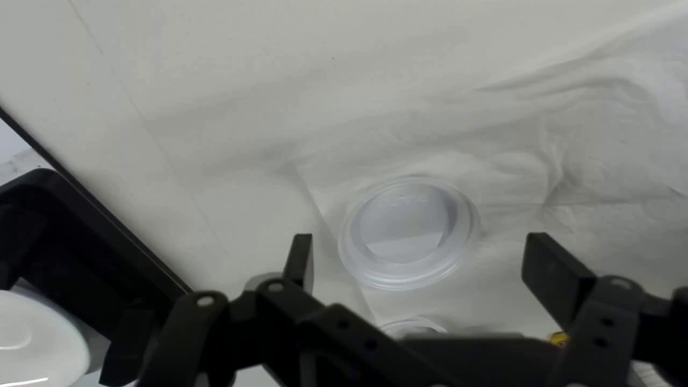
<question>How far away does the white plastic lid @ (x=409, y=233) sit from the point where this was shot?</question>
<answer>10.6 inches.</answer>
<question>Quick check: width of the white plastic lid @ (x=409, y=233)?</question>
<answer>3.5 inches.</answer>
